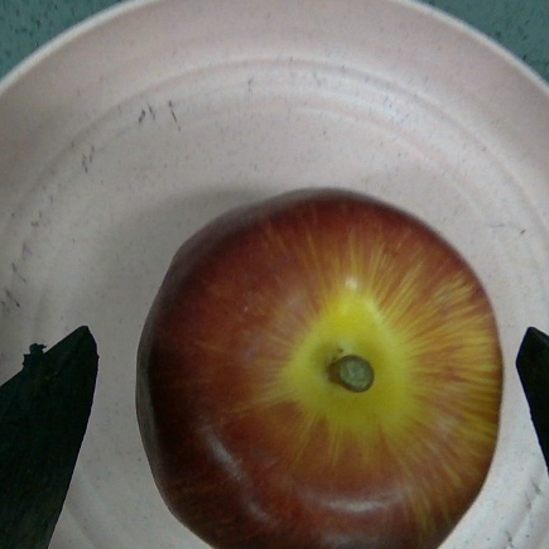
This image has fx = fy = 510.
Only counting the approach direction, the plate at pixel 206,97 is forward of the fingertip plane by 82 mm.
The gap between the jaw tips and the apple at pixel 321,354 is about 16 mm.
The TCP, moving up or down in the tool frame to center on the plate at pixel 206,97, needs to go 30 mm up.
The plate at pixel 206,97 is positioned to the gripper's left.
